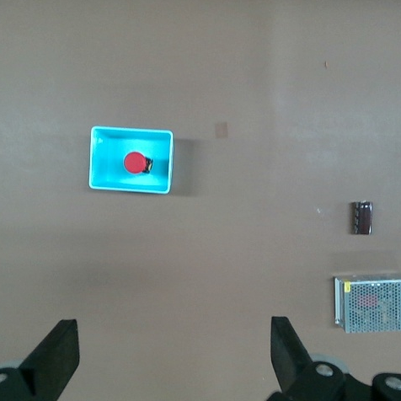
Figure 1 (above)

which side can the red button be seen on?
Left
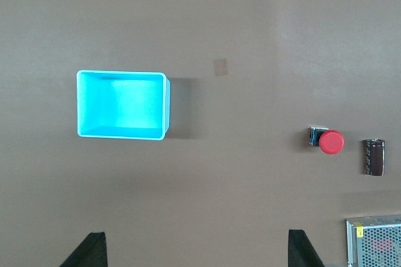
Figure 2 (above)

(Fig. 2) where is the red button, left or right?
Right
